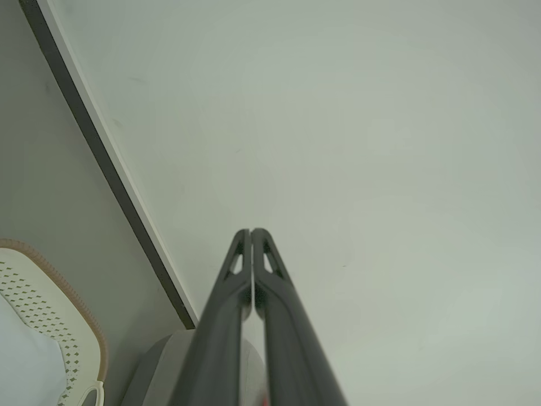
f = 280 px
Compared with the seat near (155, 366), is the basket near (43, 305) farther from the camera? Answer yes or no. no
Estimate the camera's range to the spot at pixel (135, 264). (in cm) Digits only. 76.4
Is it the spot at pixel (36, 160) or the spot at pixel (174, 195) that's closer to the camera? spot at pixel (36, 160)
Quick one: how much further out is the spot at pixel (179, 225) than the spot at pixel (174, 84) (cm)? Digits only. 16.6
Along the optical axis, what's the offset from the spot at pixel (60, 331) to the spot at pixel (346, 368) (cm)? Digits only. 64.6
What distance separates the basket near (43, 305) from the seat near (155, 366) (cm)? Digits only. 40.0
